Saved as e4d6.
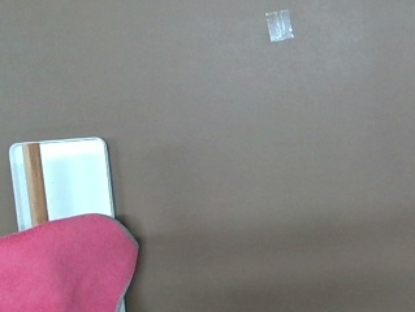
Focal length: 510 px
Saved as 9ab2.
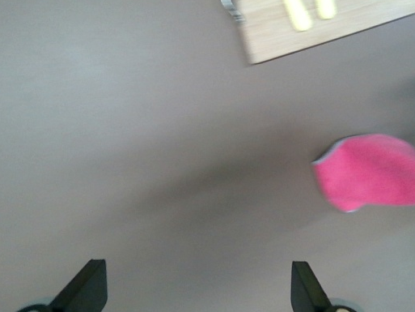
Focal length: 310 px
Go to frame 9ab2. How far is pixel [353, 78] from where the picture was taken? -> Estimated at 53.6 centimetres.
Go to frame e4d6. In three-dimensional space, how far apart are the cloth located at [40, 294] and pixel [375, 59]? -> My estimate is 39.2 centimetres.
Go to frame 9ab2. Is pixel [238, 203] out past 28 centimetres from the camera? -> yep
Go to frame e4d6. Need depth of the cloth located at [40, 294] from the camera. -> I'd say 46.8 centimetres.
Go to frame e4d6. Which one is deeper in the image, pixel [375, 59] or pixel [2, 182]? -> Pixel [2, 182] lies farther out.
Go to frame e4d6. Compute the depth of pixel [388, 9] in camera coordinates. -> 50.1 centimetres from the camera.
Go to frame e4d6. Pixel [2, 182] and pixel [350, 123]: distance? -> About 38.9 centimetres apart.
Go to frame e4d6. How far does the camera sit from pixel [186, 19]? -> Its depth is about 54.2 centimetres.
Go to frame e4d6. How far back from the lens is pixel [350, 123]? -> Depth: 51.8 centimetres.
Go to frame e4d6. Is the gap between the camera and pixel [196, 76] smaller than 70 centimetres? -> yep
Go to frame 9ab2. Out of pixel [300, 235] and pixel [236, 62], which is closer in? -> Pixel [236, 62] is closer.
